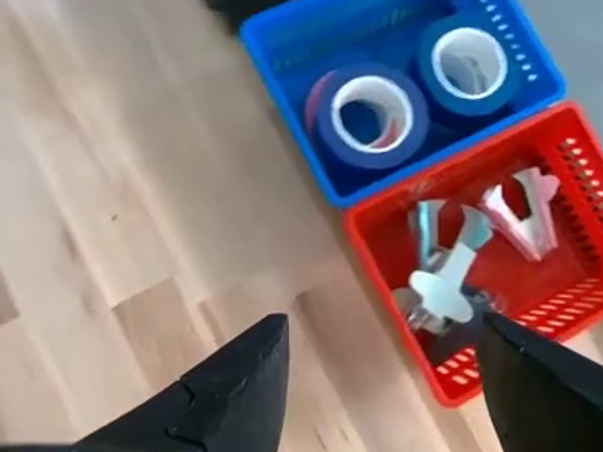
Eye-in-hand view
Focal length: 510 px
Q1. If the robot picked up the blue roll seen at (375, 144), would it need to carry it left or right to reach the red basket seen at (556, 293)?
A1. Right.

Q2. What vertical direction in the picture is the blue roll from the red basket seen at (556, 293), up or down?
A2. Up.

